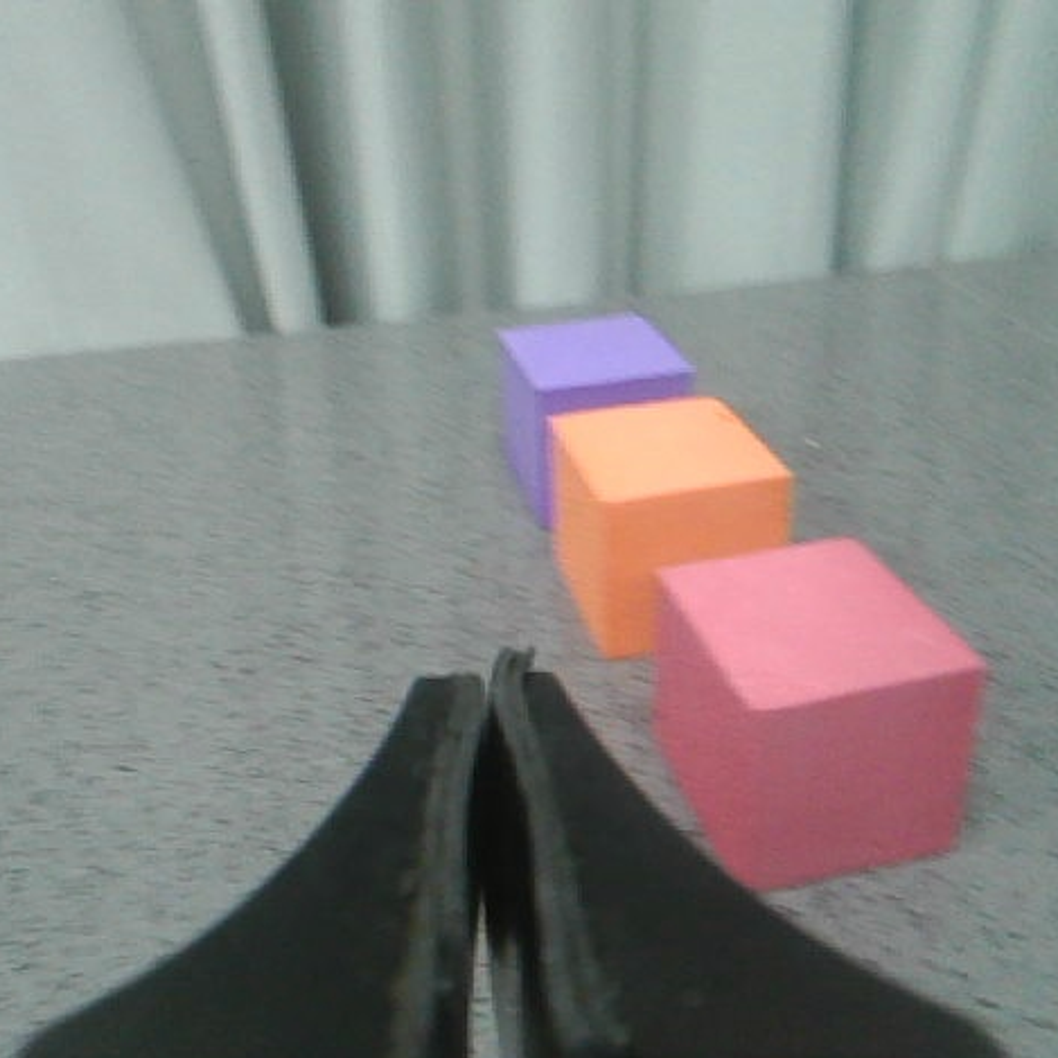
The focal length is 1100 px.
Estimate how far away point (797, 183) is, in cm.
63.6
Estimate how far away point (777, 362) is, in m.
0.558
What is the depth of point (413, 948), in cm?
6.8
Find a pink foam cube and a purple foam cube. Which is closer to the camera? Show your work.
Pink foam cube: pixel (820, 700), depth: about 24.8 cm
Purple foam cube: pixel (598, 362), depth: about 42.0 cm
Comparison: 24.8 < 42.0
Answer: pink foam cube
